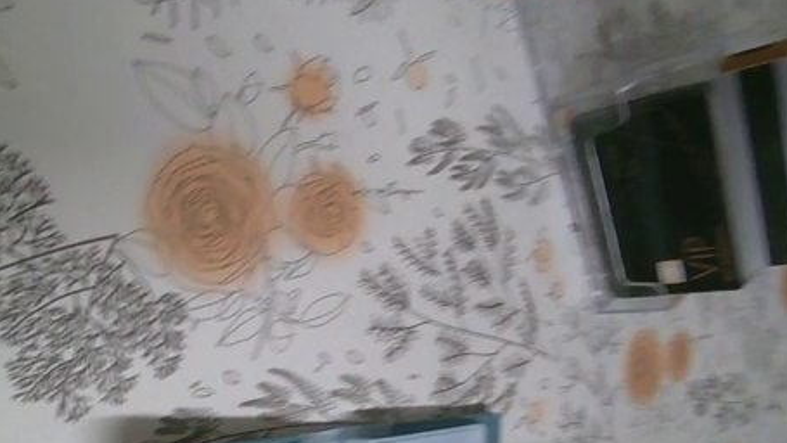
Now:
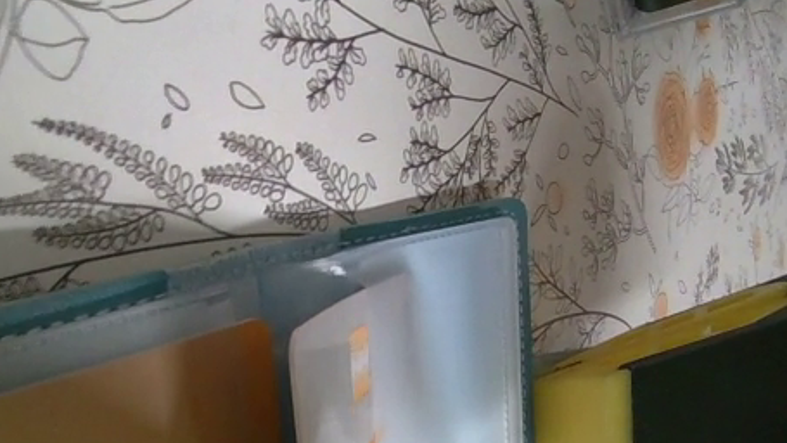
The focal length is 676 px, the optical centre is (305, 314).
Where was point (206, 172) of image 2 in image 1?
[332, 391]
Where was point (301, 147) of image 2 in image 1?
[379, 381]
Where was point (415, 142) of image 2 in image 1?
[442, 378]
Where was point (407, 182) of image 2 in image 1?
[433, 400]
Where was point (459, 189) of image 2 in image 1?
[465, 405]
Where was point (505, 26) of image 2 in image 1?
[509, 312]
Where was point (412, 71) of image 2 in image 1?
[445, 340]
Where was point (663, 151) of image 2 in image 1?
[632, 384]
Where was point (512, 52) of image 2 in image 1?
[512, 326]
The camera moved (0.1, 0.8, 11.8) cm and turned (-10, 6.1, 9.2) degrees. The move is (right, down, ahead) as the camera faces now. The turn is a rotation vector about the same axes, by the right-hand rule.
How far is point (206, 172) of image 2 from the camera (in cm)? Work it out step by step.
In image 1: (332, 391)
Lens distortion: small
With the camera's turn undone = (332, 391) rotated by (10, -6.1, -9.2) degrees = (263, 274)
Parallax in y = 274 - 172 = 102 px
Pixels from centre = 274 - 314 = -40 px
Depth = (focal length * move down - pixels from centre * move ahead) / parallax = (676 * 0.8 - (-40) * 11.8) / 102 = (540.8 - (-472)) / 102 = 1012.8 / 102 = 9.9 cm
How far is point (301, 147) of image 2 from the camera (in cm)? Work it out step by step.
In image 1: (379, 381)
Lens distortion: small
With the camera's turn undone = (379, 381) rotated by (10, -6.1, -9.2) degrees = (307, 256)
Parallax in y = 256 - 147 = 109 px
Pixels from centre = 256 - 314 = -58 px
Depth = (focal length * move down - pixels from centre * move ahead) / parallax = (676 * 0.8 - (-58) * 11.8) / 109 = (540.8 - (-684.4)) / 109 = 1225.2 / 109 = 11.2 cm
